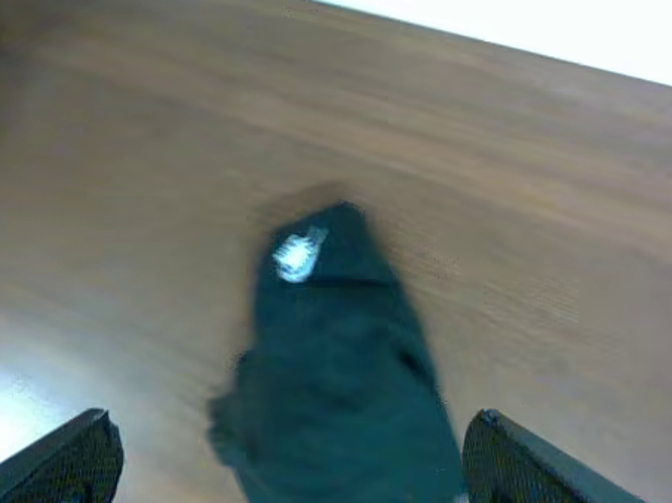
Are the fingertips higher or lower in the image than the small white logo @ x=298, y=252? Lower
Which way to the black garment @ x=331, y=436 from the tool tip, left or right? Right
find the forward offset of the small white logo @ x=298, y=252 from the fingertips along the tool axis Roughly 279 mm
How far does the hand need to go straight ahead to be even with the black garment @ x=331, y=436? Roughly 182 mm
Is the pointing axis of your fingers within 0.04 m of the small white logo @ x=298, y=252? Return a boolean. False
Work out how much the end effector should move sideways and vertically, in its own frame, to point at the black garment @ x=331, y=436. Right by 28 mm and down by 180 mm
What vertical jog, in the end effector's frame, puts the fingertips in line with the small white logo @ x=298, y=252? Down by 83 mm
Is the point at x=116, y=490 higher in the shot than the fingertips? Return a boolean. False
